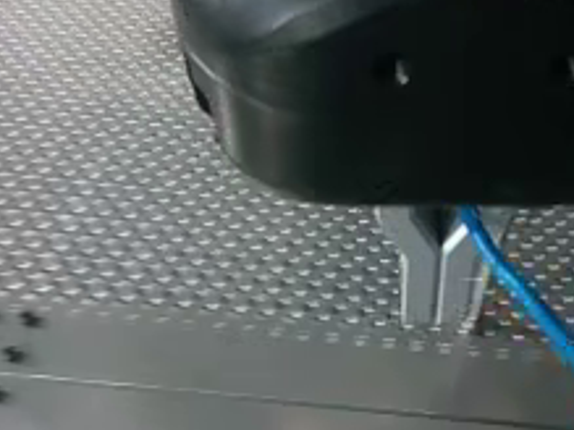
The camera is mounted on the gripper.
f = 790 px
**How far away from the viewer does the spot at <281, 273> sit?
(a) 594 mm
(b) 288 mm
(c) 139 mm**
a

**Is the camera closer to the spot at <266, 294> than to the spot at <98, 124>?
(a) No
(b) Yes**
b

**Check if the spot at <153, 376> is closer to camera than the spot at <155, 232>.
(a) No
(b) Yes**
b

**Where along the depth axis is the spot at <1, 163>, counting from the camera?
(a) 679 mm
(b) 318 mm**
a

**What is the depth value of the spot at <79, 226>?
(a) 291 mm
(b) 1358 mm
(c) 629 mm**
c

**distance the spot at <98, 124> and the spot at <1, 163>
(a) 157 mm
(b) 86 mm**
b

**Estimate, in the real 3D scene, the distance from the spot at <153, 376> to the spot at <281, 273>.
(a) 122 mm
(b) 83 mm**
a

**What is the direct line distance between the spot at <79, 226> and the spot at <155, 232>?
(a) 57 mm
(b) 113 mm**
a

